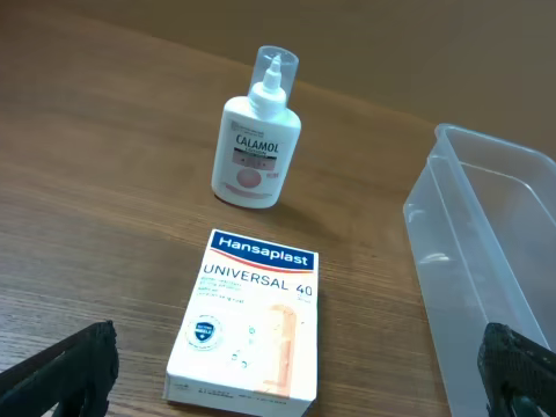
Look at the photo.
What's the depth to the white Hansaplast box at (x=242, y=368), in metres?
Its depth is about 0.203 m.
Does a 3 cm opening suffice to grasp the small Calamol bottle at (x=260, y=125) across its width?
No
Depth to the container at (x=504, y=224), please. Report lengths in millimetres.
Roughly 398 mm.
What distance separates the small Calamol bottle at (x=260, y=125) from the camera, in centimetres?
It's about 28.7 cm away.
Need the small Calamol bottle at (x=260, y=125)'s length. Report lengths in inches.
Maybe 5.4 in.
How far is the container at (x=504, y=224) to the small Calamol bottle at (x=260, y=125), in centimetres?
About 28.3 cm apart.
